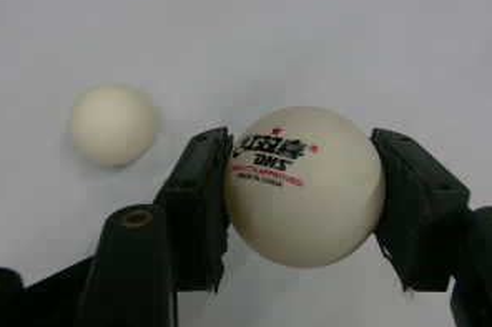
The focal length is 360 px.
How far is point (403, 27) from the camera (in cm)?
23.1
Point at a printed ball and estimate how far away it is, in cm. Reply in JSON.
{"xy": [305, 188], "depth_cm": 7.0}
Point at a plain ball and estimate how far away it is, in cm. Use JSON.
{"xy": [113, 123], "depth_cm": 16.4}
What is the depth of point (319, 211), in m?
0.070
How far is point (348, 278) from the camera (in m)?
0.174
